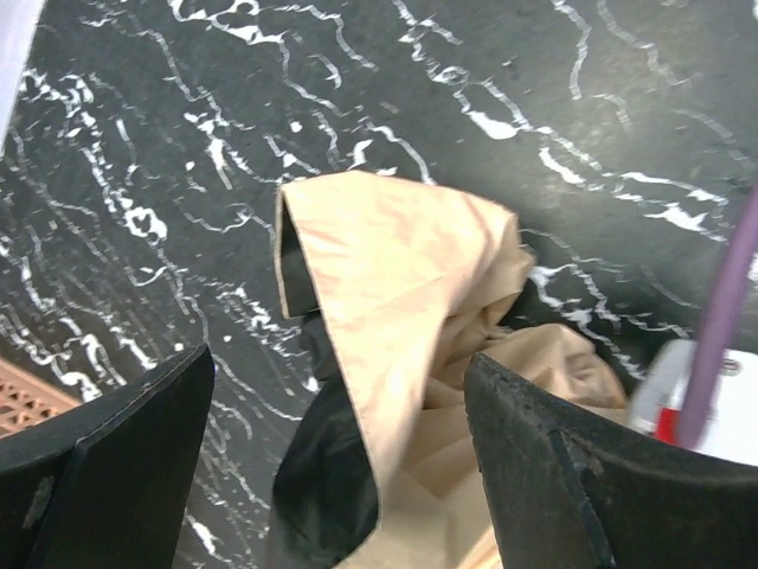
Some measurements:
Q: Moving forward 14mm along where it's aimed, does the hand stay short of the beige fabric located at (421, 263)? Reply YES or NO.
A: YES
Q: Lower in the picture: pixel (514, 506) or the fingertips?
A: pixel (514, 506)
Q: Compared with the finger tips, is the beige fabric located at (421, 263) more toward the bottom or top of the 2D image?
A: top
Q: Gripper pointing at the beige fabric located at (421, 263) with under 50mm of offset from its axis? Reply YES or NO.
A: YES
